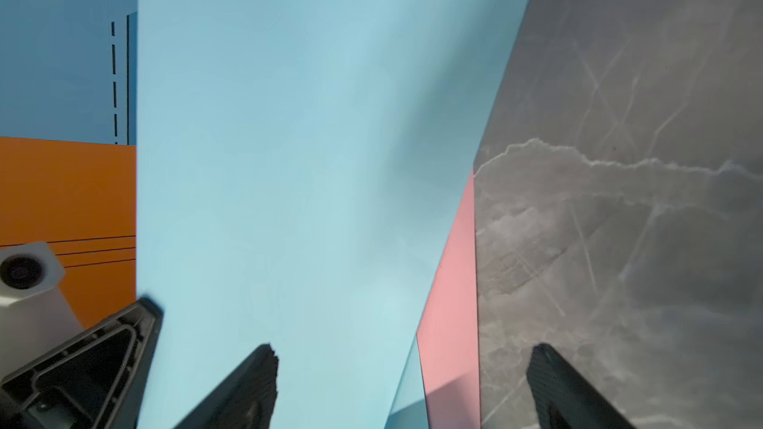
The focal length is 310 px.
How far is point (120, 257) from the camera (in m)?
0.551
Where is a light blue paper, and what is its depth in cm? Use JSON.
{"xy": [326, 42], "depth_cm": 17.5}
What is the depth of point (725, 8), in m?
0.096
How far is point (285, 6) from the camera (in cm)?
17.5
